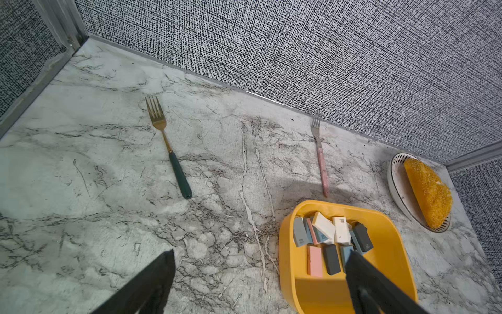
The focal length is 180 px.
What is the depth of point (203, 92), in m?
0.39
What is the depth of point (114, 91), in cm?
31.8
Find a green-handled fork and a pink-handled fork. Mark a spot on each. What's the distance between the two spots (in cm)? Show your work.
Green-handled fork: pixel (155, 112), depth ≈ 32.5 cm
Pink-handled fork: pixel (314, 127), depth ≈ 46.3 cm
Gap across the image ≈ 34.0 cm
Depth gap = 46.3 - 32.5 = 13.8 cm
Straight-line distance = √(gap across the image² + depth gap²) = √(34.0² + 13.8²) = 36.7 cm
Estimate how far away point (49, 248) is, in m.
0.21
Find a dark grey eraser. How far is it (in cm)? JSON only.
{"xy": [300, 239], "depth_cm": 30.7}
